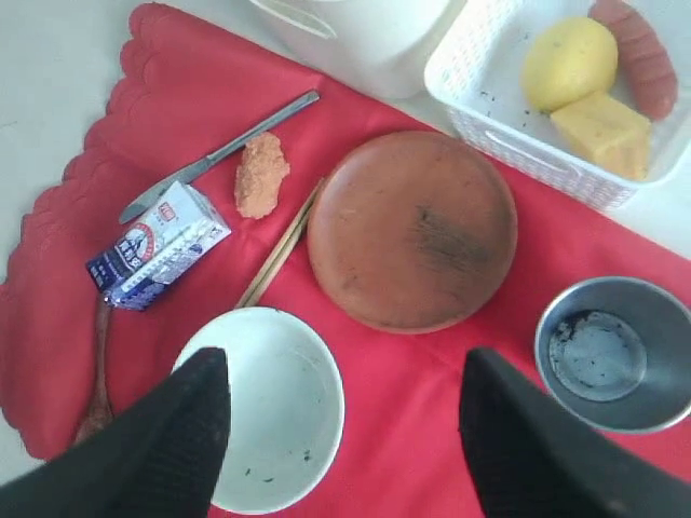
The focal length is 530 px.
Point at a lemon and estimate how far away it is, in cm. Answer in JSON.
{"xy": [569, 65], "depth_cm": 32.9}
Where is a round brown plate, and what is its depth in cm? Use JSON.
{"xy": [411, 229], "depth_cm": 38.5}
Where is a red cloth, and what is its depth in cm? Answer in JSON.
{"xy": [198, 85], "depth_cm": 47.4}
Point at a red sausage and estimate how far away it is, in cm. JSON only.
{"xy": [644, 58], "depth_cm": 34.3}
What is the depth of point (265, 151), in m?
0.421
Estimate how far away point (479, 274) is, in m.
0.362
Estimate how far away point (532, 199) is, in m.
0.364
